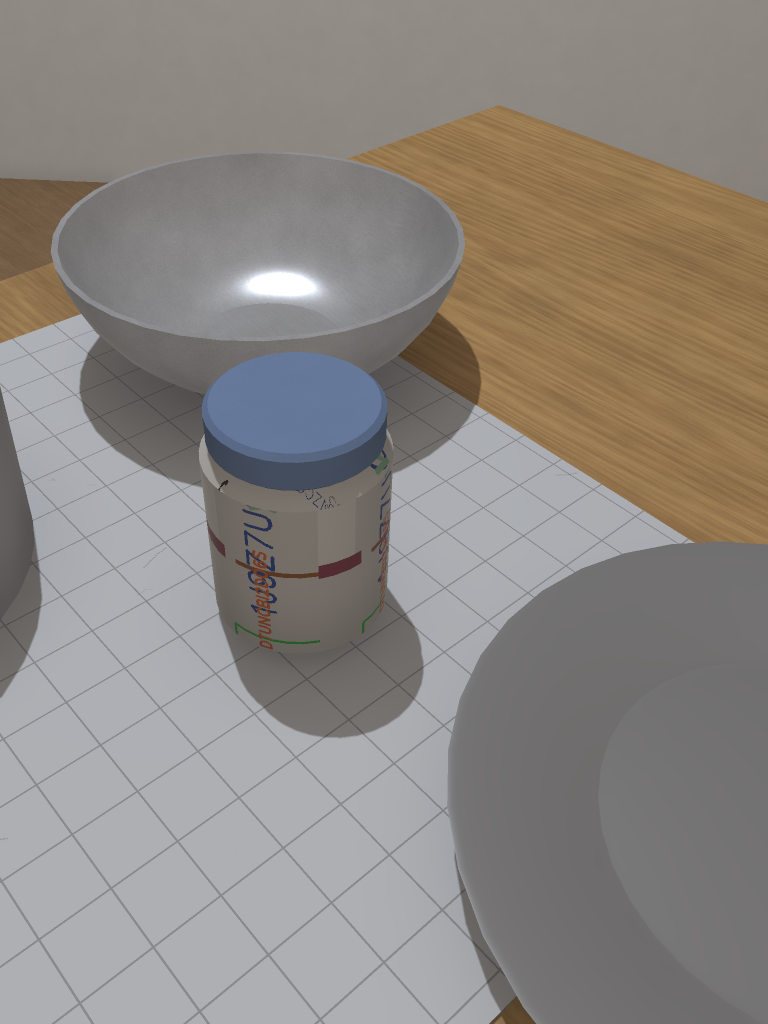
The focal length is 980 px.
Which lies at a shorter distance from the camera: the bowl seen at (257, 262) or the jar seen at (297, 499)?

jar

What depth does the camera see point (396, 189) at (centimetres)? Digits only.

52.6

Would you say point (765, 969) or point (194, 407) is farther from the camera?

point (194, 407)

For this image, determine the depth of point (196, 203). (in centimetres) Digits only.

54.1

What is the distance between the camera and point (357, 349) (centimetres)? Digits only.

42.0

Can you tell me whether point (567, 959) or point (362, 746) is closer to the camera?

point (567, 959)

